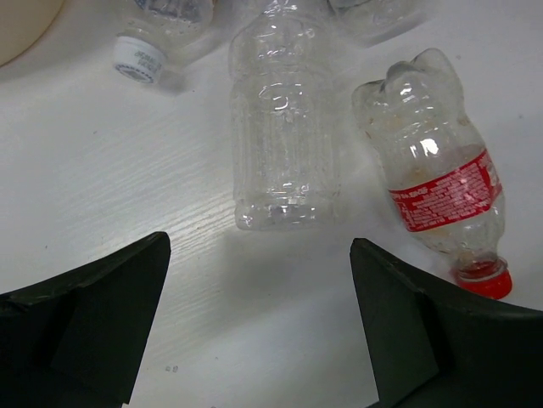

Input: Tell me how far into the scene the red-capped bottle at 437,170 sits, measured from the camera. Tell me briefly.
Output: 19.1 cm.
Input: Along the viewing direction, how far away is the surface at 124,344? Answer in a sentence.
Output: It's roughly 10.9 cm from the lens.
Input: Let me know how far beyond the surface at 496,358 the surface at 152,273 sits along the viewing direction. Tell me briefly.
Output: By about 7.8 cm.
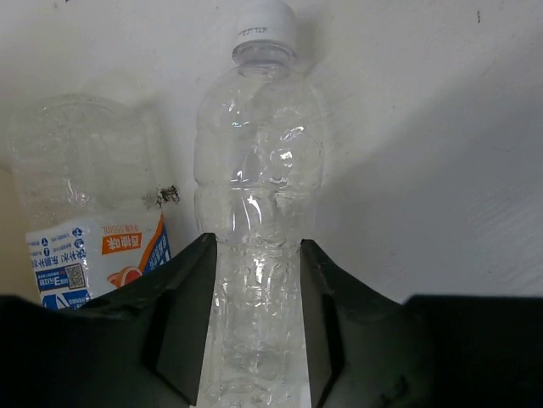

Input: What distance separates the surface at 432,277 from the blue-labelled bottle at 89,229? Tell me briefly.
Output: Best guess: 17.8 cm.
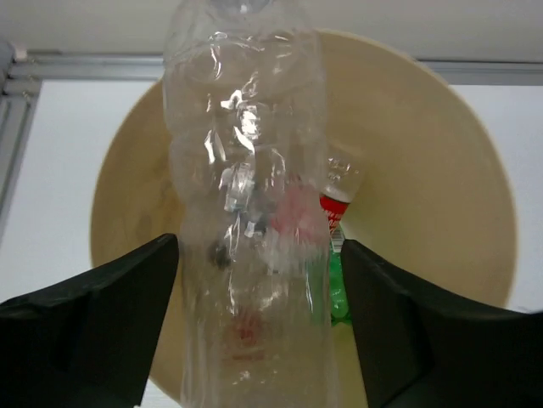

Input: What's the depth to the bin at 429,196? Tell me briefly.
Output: Maybe 24.2 cm.
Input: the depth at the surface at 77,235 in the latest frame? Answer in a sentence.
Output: It's roughly 42.4 cm from the lens.
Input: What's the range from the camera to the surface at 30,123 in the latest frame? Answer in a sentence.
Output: It's about 48.0 cm away.
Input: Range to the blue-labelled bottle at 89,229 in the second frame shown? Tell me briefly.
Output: About 16.5 cm from the camera.
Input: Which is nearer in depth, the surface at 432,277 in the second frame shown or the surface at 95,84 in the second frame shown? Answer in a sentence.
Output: That would be the surface at 432,277 in the second frame shown.
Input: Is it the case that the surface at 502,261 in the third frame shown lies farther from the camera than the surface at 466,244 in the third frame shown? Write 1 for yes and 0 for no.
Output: 0
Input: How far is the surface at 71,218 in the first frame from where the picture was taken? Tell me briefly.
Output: About 24.2 cm.
